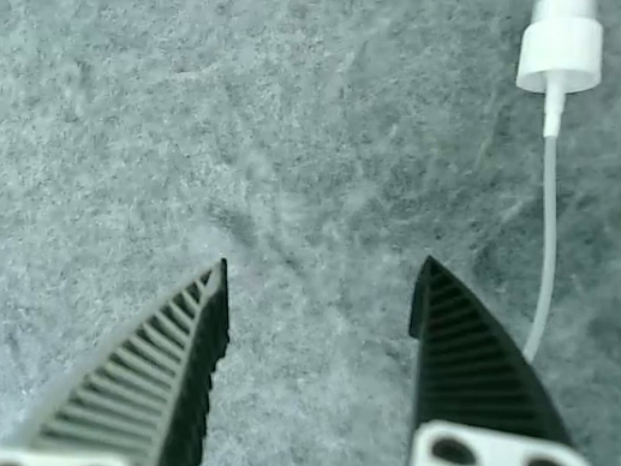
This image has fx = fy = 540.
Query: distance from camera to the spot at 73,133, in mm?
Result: 192 millimetres
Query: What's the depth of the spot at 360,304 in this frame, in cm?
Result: 17.8 centimetres
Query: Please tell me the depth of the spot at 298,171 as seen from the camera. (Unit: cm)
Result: 18.0 centimetres
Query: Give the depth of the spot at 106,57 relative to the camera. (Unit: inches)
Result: 7.5 inches
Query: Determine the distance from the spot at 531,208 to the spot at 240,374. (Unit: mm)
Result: 108 millimetres
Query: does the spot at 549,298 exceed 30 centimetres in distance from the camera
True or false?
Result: false
